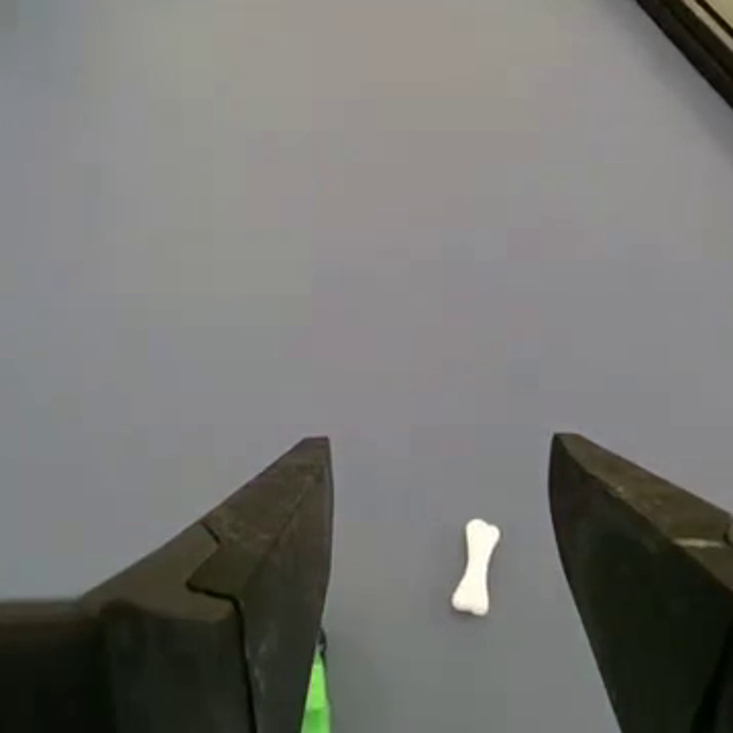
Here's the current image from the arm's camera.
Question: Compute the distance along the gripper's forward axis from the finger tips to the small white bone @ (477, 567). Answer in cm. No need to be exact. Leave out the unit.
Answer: 5

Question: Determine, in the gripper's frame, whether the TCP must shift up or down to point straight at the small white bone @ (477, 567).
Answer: down

